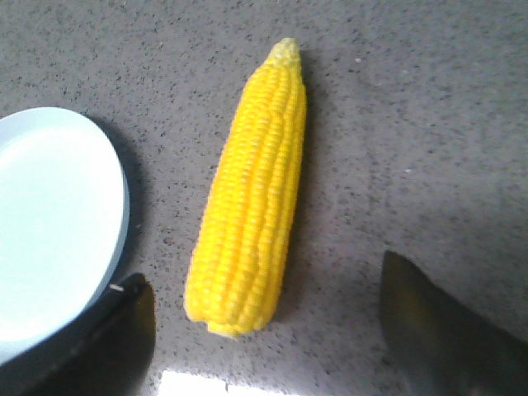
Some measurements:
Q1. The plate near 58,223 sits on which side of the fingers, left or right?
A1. From what I can see, left.

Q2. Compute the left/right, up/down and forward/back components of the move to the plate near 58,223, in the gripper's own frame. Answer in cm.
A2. Move the gripper 15.1 cm to the left, 5.7 cm down and 17.0 cm forward.

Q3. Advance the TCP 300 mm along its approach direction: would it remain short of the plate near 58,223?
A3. no

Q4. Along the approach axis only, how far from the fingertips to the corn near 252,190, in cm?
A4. 10.3 cm or so.

